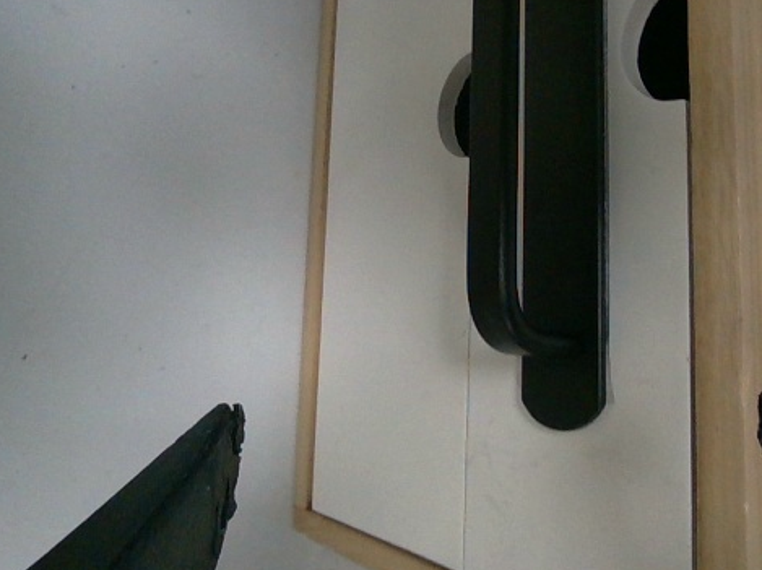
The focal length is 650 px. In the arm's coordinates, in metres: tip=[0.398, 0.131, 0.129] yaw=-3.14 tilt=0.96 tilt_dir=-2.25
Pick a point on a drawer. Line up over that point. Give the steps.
Drawer: at (645, 223)
Going straight down, the gripper lands at: (87, 376)
Error right in the picture: about 0.081 m
Error up in the picture: about 0.045 m
Picture right, in the arm's axes = (cos(yaw), sin(yaw)) = (cos(-3.14), sin(-3.14)) = (-1.000, -0.002)
Picture up, in the arm's axes = (-sin(yaw), cos(yaw)) = (0.002, -1.000)
Move = error right * picture right + error up * picture up = 0.081 * (-1.000, -0.002) + 0.045 * (0.002, -1.000) = (-0.081, -0.045) m
Target = tip + move = (0.398, 0.131) + (-0.081, -0.045) = (0.317, 0.086) m
Length of the move = sqrt((-0.081)^2 + (-0.045)^2) = 0.093 m
Lined up before moving (within 0.02 m)? 0.093 >= 0.02, so no
